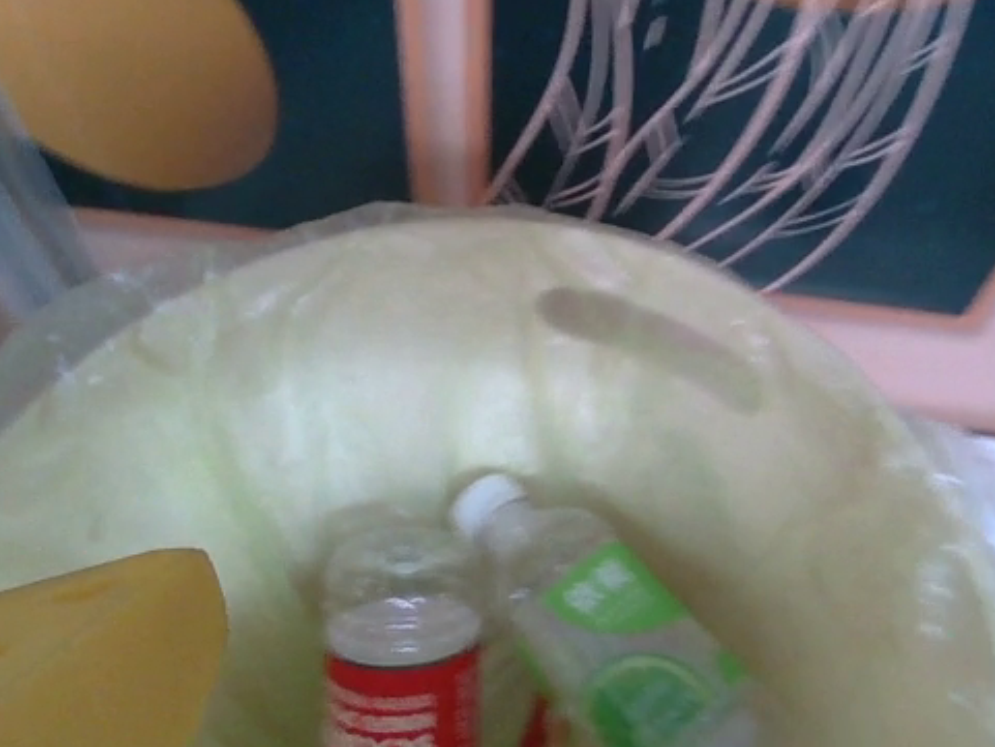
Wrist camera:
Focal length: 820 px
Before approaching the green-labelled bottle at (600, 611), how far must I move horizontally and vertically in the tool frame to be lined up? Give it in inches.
0.3 to the left, 6.9 down

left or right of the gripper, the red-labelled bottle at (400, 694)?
left

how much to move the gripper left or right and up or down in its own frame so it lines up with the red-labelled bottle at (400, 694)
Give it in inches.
3.2 to the left, 7.7 down

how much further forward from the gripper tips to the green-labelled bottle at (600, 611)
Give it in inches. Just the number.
6.2

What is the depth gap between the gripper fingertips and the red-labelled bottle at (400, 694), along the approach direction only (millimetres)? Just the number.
136

